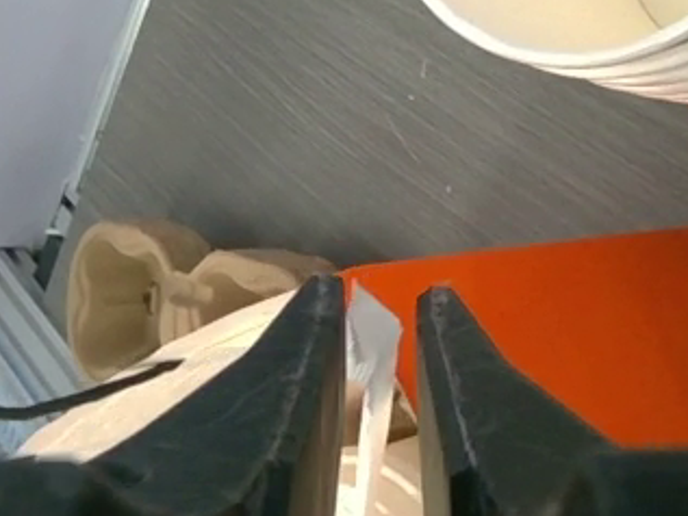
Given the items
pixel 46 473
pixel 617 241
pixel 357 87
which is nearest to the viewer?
pixel 46 473

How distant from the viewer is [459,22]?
17.1cm

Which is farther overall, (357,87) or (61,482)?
(357,87)

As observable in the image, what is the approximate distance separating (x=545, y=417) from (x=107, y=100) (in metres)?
0.69

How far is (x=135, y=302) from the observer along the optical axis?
0.61 metres

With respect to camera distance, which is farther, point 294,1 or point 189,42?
point 189,42

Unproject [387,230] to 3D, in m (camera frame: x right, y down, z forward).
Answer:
(0.025, -0.016, 0.524)

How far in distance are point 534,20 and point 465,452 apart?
137 millimetres

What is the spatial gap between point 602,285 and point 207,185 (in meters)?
0.38

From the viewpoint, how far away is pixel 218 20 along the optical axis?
61.2 cm

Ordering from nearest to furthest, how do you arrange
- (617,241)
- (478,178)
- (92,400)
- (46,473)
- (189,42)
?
(46,473)
(92,400)
(617,241)
(478,178)
(189,42)

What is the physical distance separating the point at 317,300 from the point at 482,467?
0.191 ft

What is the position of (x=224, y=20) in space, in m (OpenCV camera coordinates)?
(-0.077, -0.155, 0.608)

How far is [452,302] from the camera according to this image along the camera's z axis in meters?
0.13

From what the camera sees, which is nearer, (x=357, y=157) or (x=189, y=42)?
(x=357, y=157)

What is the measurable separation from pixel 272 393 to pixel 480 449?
0.97 inches

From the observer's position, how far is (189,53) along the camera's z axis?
2.073ft

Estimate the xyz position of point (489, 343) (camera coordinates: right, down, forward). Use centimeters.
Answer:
(1.8, 1.0, 11.3)

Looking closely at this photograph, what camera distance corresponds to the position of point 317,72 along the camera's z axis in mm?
554

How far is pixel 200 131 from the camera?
62.9cm

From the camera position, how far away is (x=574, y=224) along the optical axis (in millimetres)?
446

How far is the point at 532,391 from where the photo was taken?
0.10 meters

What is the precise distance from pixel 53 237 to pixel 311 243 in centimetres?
31.1
